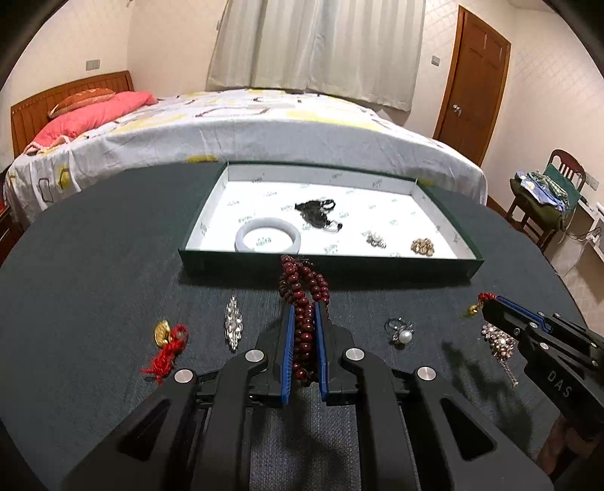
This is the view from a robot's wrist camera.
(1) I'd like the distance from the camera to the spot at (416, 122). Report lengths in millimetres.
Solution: Its depth is about 1717 millimetres.
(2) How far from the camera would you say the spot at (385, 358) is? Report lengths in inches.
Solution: The spot at (385, 358) sits about 6.4 inches away.
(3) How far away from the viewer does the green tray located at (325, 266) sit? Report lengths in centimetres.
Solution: Approximately 19.8 centimetres.
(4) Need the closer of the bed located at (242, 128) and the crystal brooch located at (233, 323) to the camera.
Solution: Closer: the crystal brooch
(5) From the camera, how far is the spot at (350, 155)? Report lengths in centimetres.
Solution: Roughly 51.0 centimetres.
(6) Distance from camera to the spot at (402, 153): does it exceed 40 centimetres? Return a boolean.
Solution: true
